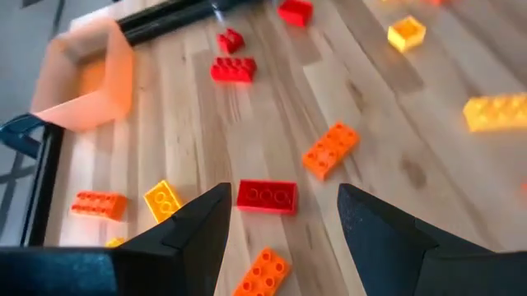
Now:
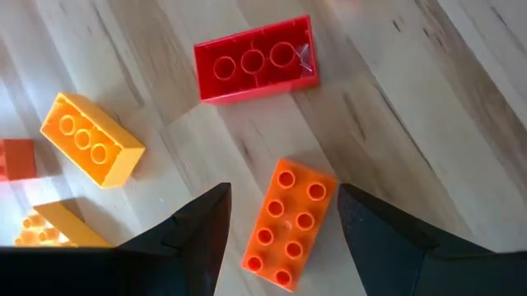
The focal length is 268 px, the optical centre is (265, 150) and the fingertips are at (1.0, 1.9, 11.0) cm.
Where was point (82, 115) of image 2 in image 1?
[170, 194]
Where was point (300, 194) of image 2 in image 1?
[270, 267]
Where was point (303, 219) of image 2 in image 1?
[269, 281]
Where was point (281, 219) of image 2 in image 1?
[257, 278]
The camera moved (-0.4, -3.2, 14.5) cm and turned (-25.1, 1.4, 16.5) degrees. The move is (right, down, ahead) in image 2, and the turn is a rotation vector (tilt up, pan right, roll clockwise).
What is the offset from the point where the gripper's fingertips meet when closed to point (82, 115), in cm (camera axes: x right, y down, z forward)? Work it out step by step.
In image 1: (170, 194)
Lens distortion: small
With the camera's turn undone = (170, 194) rotated by (25.1, -1.4, -16.5) degrees = (162, 103)
Disparity in x = 162 - 82 = 80 px
Pixels from centre = 162 - 265 = -103 px
Depth = (focal length * move right - pixels from centre * move ahead) / disparity = (268 * (-0.4) - (-103) * 14.5) / 80 = (-107.2 - (-1493.5)) / 80 = 1386.3 / 80 = 17.3 cm
Right of the camera ≈ -12.0 cm
Down from the camera ≈ -2.3 cm
Offset = (right, down, depth) - fingertips = (-12.0, -2.3, 17.3) - (1.0, 1.9, 11.0) = (-13.0, -4.2, 6.3) cm
If I closed now, would that point be between the fingertips? no
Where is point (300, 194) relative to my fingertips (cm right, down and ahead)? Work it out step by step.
In image 1: (270, 267)
Lens distortion: small
With the camera's turn undone = (270, 267) rotated by (25.1, -1.4, -16.5) degrees = (277, 140)
Disparity in y = 140 - 194 = -54 px
Pixels from centre = 140 - 150 = -10 px
Depth = (focal length * move down - pixels from centre * move ahead) / disparity = (268 * (-3.2) - (-10) * 14.5) / (-54) = (-857.6 - (-145)) / (-54) = -712.6 / (-54) = 13.2 cm
Right of the camera = (x - centre x) * depth / focal length = (300 - 265) * 13.2 / 268 = 1.7 cm
Down from the camera = (y - centre y) * depth / focal length = (194 - 150) * 13.2 / 268 = 2.2 cm
Offset = (right, down, depth) - fingertips = (1.7, 2.2, 13.2) - (1.0, 1.9, 11.0) = (0.7, 0.3, 2.2) cm
If I closed now, would that point be between the fingertips? no
